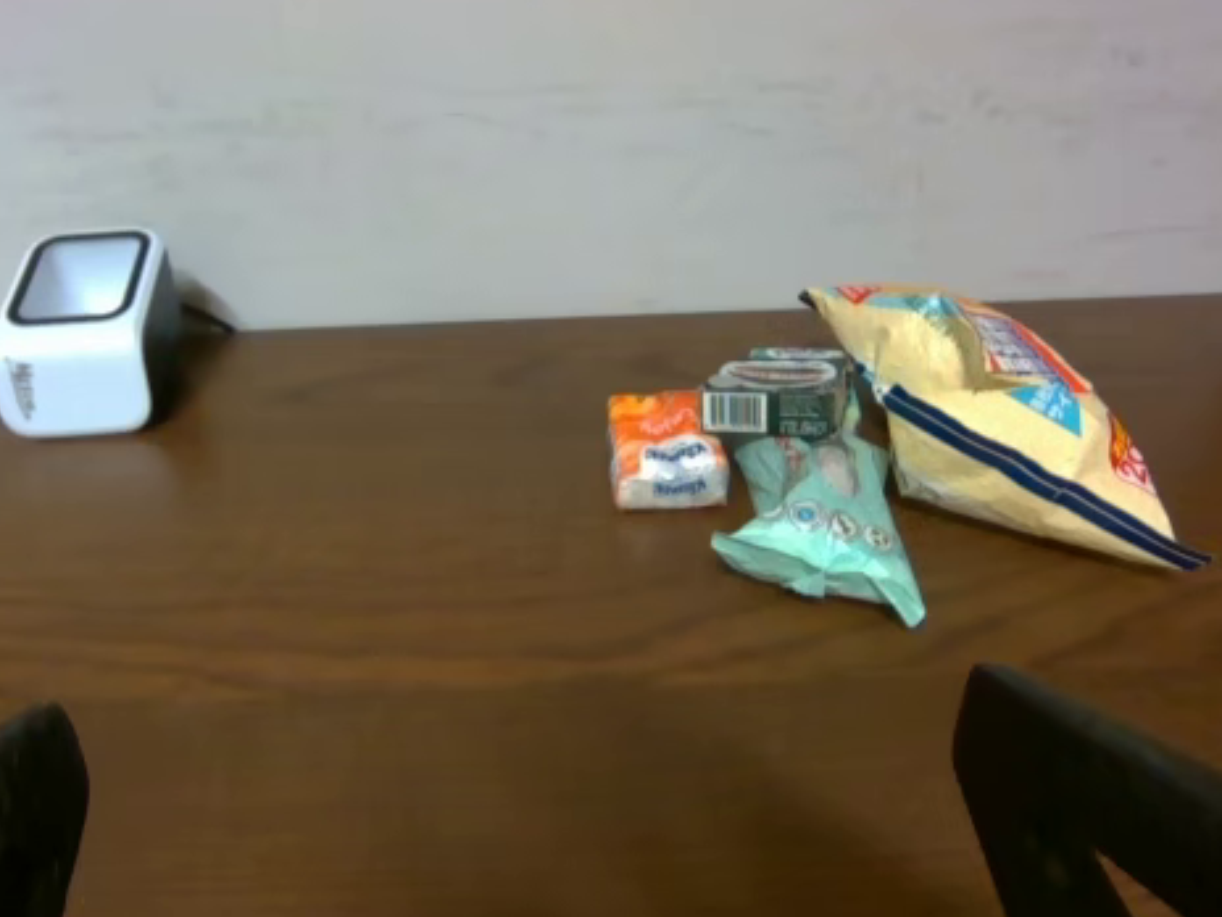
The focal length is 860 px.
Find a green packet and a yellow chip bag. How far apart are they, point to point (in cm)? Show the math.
Green packet: at (817, 546), depth ≈ 33.8 cm
Yellow chip bag: at (1017, 454), depth ≈ 34.8 cm
Gap in the image plane ≈ 9.4 cm
Depth gap = 34.8 − 33.8 = 1.0 cm
Total distance = √(gap in the image plane² + depth gap²) = √(9.4² + 1.0²) = 9.5 cm
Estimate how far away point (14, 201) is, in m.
0.558
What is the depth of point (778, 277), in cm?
60.0
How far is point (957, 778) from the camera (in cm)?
9.0
